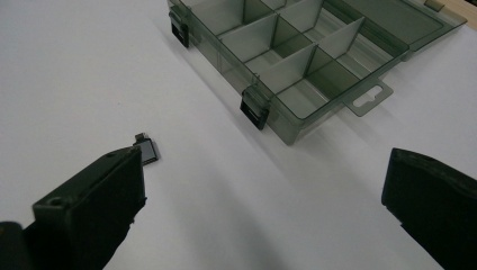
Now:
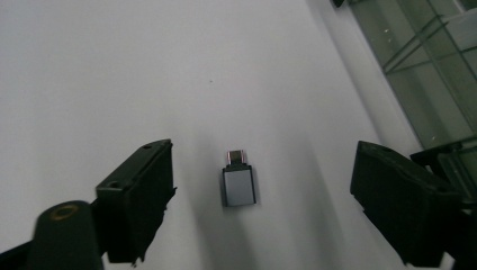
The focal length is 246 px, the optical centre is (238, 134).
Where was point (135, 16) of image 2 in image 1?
[61, 80]
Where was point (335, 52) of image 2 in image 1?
[192, 70]
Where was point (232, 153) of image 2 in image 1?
[137, 135]
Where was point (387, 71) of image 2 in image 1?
[221, 72]
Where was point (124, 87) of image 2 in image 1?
[60, 120]
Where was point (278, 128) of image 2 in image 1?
[165, 117]
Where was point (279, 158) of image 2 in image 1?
[169, 132]
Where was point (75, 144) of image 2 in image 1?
[28, 162]
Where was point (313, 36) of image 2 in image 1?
[178, 65]
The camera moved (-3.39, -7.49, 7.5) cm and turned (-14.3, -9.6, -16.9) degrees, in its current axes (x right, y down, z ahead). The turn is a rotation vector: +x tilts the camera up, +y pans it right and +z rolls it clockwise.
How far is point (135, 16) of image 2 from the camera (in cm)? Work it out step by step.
Match in image 1: (61, 80)
Lens distortion: small
Corrected for the turn = (61, 80) rotated by (14.3, 9.6, 16.9) degrees = (133, -26)
Parallax in y = -26 - 16 = -42 px
Pixels from centre = -26 - 134 = -160 px
Depth = (focal length * move down - pixels from centre * move ahead) / parallax = (246 * (-7.49) - (-160) * 7.5) / (-42) = (-1842.54 - (-1200)) / (-42) = -642.54 / (-42) = 15.3 cm
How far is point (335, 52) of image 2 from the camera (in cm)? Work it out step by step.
Match in image 1: (192, 70)
Lens distortion: small
Corrected for the turn = (192, 70) rotated by (14.3, 9.6, 16.9) degrees = (263, -6)
Parallax in x = 263 - 335 = -72 px
Pixels from centre = 263 - 238 = 25 px
Depth = (focal length * move right - pixels from centre * move ahead) / parallax = (246 * (-3.39) - 25 * 7.5) / (-72) = (-833.94 - 187.5) / (-72) = -1021.44 / (-72) = 14.2 cm
